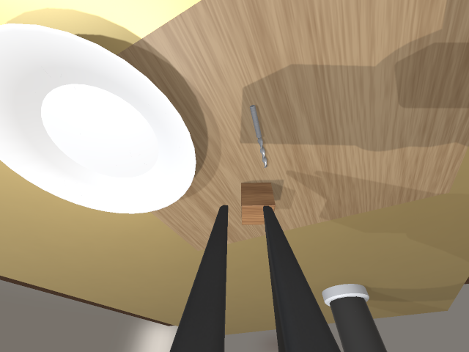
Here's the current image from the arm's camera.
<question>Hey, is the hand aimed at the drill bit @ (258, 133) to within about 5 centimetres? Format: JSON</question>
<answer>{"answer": true}</answer>
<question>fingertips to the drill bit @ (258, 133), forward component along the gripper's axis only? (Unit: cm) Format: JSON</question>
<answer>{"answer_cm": 6.1}</answer>
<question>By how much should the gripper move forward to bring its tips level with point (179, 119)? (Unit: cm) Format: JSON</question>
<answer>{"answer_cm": 4.3}</answer>
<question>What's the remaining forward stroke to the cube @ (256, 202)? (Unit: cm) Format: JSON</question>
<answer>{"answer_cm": 3.8}</answer>
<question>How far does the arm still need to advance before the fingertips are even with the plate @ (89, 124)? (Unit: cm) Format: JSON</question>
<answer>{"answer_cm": 6.1}</answer>
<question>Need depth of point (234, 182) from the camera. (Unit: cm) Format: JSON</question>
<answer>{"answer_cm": 20.6}</answer>
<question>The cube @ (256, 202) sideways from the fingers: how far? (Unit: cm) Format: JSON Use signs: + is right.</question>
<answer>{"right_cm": 1.3}</answer>
